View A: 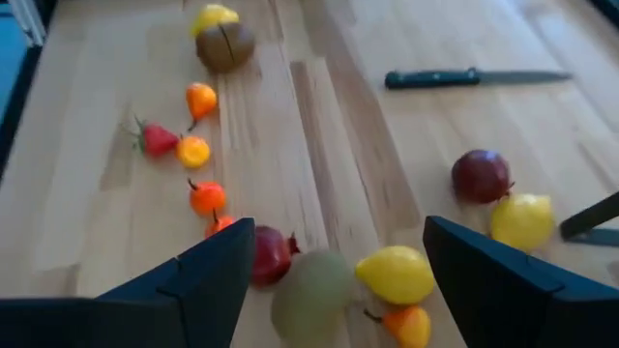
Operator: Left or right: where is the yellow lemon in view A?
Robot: left
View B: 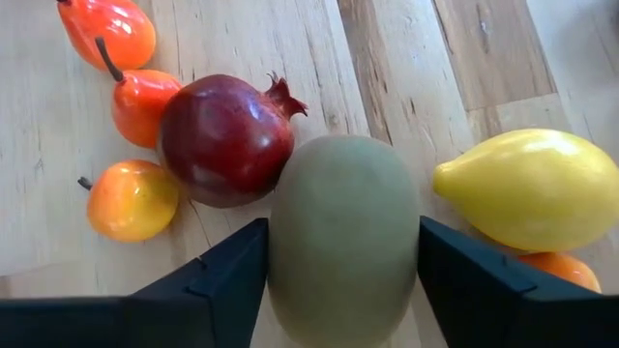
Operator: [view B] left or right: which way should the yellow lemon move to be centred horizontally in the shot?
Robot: left
